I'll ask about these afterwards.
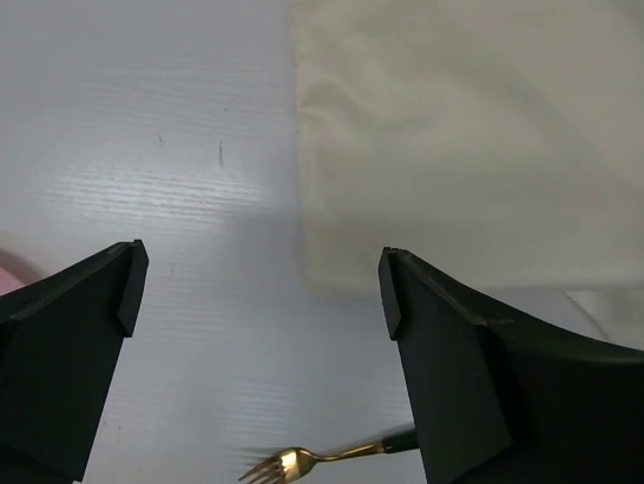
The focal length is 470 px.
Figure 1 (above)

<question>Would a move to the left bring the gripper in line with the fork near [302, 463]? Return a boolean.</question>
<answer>False</answer>
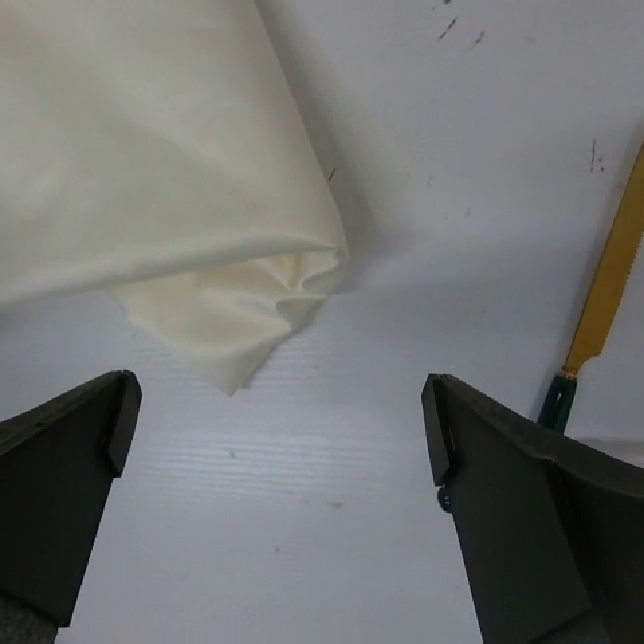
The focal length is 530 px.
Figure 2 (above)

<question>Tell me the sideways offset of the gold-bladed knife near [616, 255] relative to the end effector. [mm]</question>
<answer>146 to the right</answer>
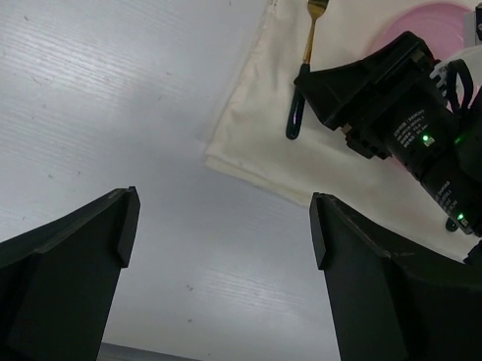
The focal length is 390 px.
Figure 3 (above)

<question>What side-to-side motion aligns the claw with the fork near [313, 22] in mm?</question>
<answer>85 to the right</answer>
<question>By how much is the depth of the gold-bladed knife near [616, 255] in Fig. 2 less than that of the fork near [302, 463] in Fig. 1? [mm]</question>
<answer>113</answer>
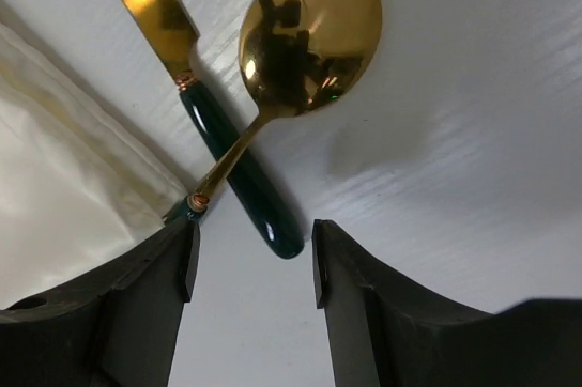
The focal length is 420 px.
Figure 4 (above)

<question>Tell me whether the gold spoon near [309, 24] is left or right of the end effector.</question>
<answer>right</answer>
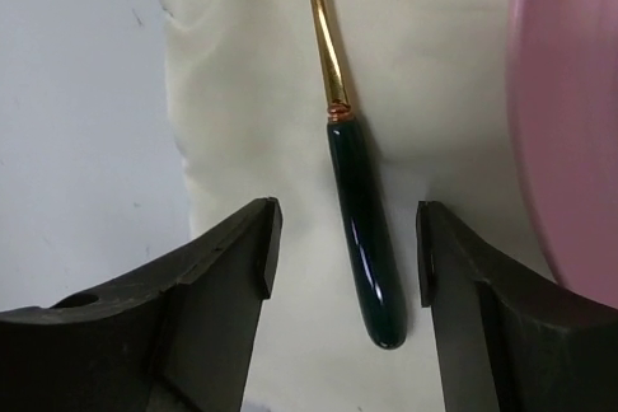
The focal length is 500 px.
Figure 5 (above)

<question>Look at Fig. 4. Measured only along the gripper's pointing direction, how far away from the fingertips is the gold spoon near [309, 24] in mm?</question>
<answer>31</answer>
